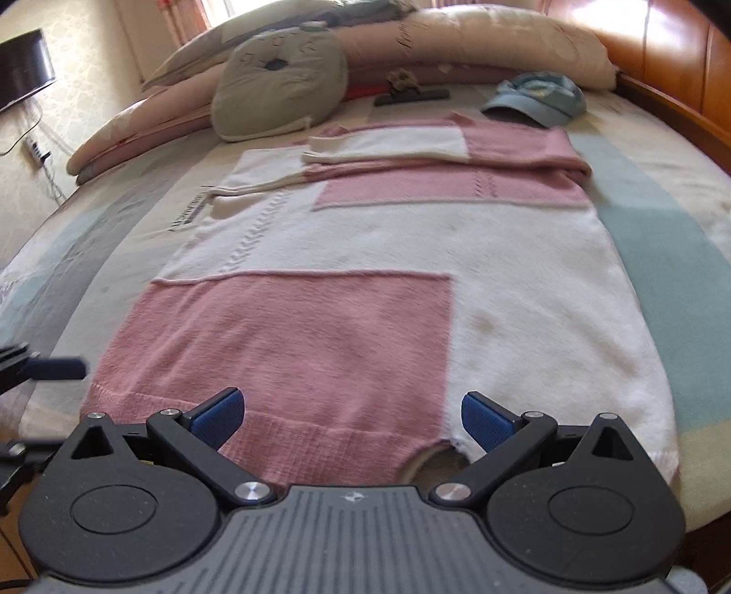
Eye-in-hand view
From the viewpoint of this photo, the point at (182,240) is 374 mm away.
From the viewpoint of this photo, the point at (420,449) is 158 mm away.
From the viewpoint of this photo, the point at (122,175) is 777 mm away.
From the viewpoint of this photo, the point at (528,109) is 423 mm away.
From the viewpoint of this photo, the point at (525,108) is 423 mm away.
